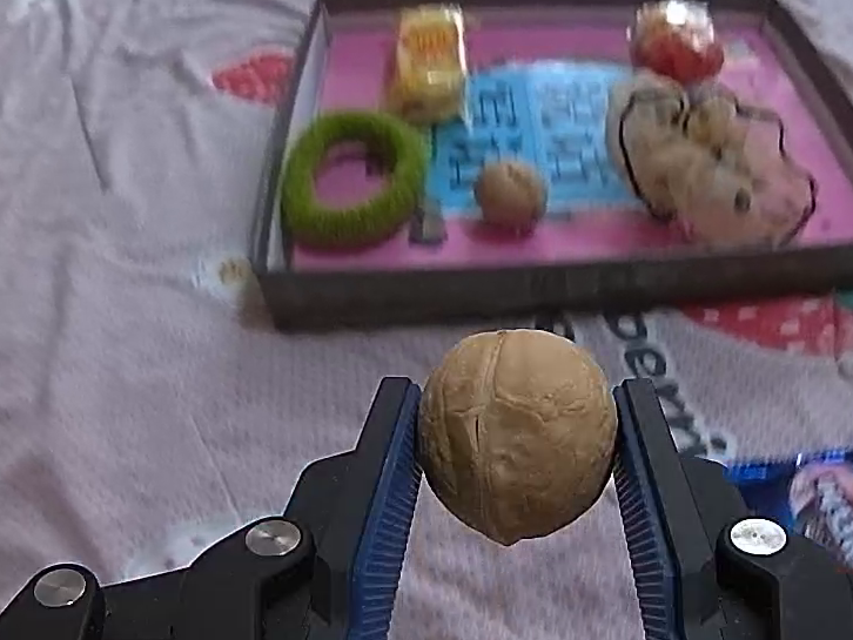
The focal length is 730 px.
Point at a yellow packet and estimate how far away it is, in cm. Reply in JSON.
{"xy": [429, 60], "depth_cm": 39.2}
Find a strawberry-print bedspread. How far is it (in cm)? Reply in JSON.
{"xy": [6, 347], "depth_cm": 26.2}
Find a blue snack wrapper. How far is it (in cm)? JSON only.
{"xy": [852, 505], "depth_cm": 21.2}
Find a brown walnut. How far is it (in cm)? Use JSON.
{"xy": [518, 436], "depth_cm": 10.4}
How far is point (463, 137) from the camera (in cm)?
38.4
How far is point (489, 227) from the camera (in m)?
0.34
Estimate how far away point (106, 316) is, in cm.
28.4
